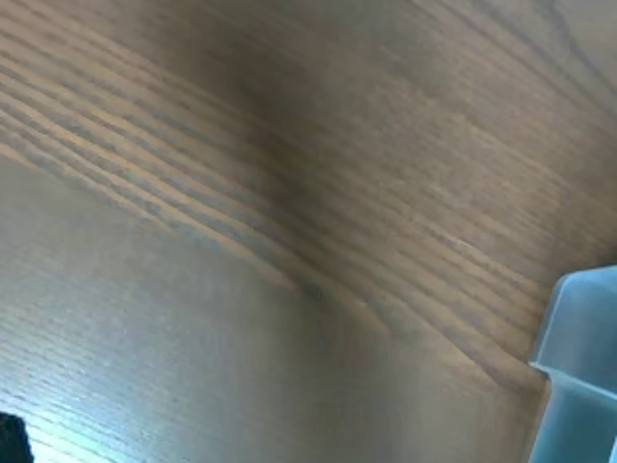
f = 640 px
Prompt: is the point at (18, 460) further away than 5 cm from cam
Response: yes

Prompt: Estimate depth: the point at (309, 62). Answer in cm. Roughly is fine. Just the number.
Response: 38

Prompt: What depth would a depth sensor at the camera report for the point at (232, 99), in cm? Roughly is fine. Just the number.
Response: 37

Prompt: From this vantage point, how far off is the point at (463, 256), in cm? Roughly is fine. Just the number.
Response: 40

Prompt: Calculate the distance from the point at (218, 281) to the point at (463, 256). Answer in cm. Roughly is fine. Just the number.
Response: 15

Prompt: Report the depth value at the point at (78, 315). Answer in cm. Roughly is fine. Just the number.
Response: 34

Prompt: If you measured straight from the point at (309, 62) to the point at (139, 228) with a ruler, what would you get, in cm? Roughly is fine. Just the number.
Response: 14

